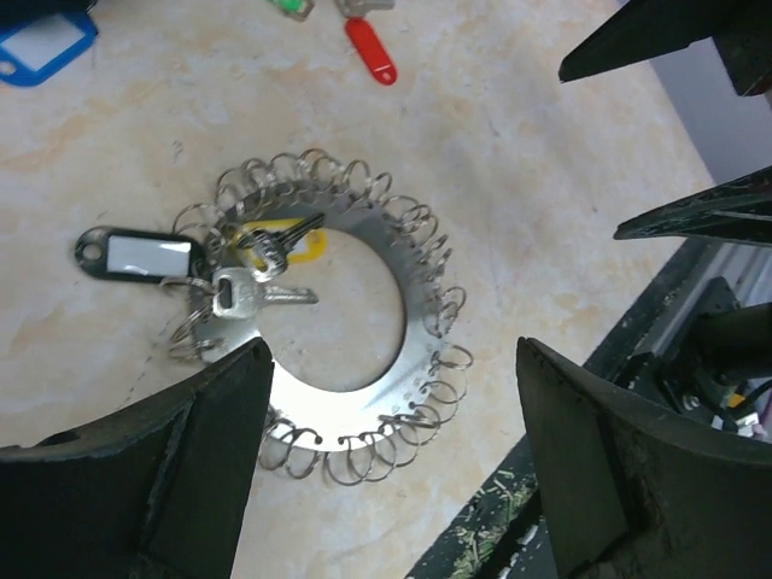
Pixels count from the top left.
which one's farther from the fingertips, the silver key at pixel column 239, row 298 or the red tag at pixel column 368, row 45? -> red tag
To back the gripper away from the black plastic key tag at pixel column 113, row 253 along the image's horizontal axis, should it move left or right? -> right
Along the camera's depth axis, is the black plastic key tag at pixel column 113, row 253 farther or closer than the red tag at pixel column 368, row 45? -> closer
In the image, to move the black plastic key tag at pixel column 113, row 253 to the red tag at pixel column 368, row 45, is the direction down or up? -> up
